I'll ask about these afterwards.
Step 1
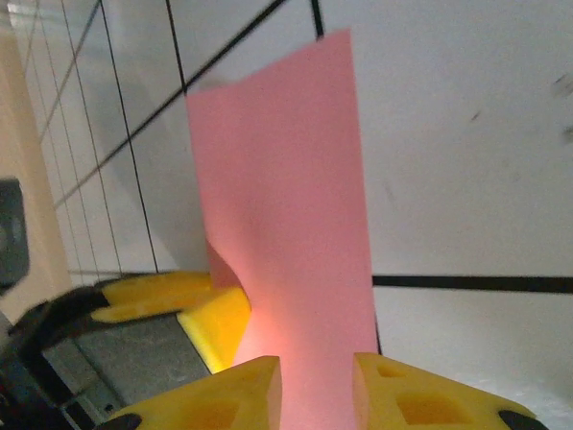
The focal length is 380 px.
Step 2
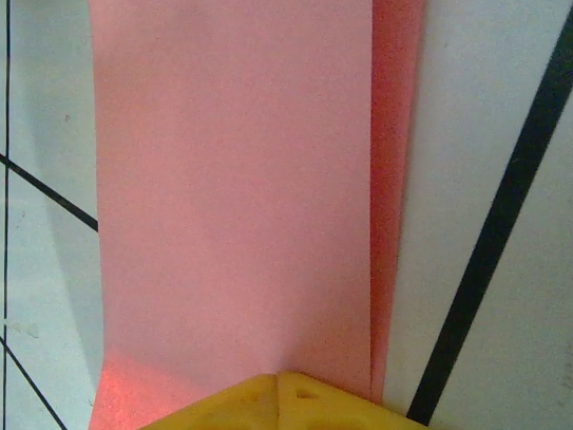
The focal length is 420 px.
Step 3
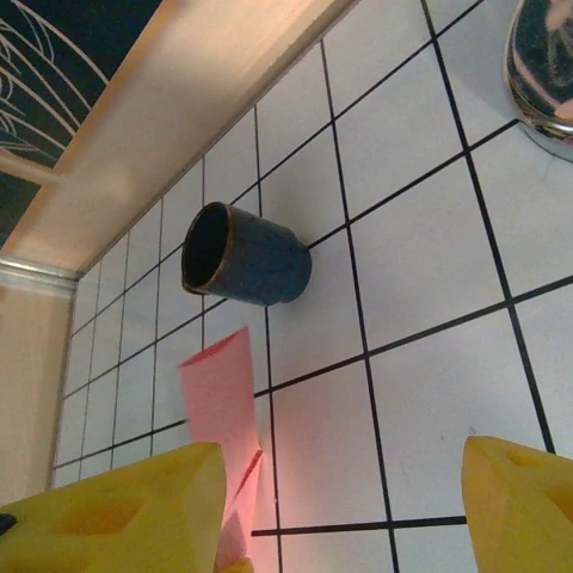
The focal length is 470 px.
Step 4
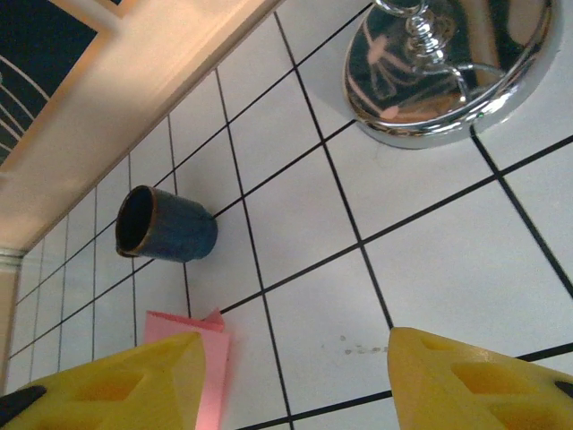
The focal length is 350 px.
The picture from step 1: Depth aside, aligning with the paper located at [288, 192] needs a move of 0.9 centimeters to the left and 2.1 centimeters up.
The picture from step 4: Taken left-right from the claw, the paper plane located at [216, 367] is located 6.4 centimeters to the left.
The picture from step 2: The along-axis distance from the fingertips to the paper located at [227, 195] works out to 2.3 centimeters.
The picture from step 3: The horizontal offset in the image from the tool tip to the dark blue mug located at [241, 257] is 6.1 centimeters to the left.
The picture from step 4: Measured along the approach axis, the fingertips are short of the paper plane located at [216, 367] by 14.9 centimeters.
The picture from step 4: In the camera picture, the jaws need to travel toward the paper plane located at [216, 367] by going down.
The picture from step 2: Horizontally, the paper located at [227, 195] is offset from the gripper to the left.
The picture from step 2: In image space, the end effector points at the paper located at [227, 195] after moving up.
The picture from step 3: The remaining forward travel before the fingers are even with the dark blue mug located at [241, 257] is 22.1 centimeters.
